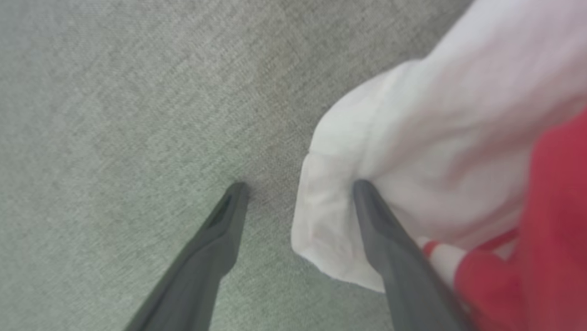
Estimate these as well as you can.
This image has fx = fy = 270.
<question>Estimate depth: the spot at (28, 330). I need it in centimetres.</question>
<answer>14.9 centimetres</answer>
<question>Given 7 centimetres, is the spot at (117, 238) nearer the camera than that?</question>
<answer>no</answer>
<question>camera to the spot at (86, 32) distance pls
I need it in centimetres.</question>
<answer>10.3 centimetres</answer>
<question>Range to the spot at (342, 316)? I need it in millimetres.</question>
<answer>102 millimetres</answer>
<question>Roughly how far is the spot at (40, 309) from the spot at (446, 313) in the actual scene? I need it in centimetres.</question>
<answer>19.1 centimetres</answer>
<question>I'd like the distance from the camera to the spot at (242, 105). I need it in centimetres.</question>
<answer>9.3 centimetres</answer>
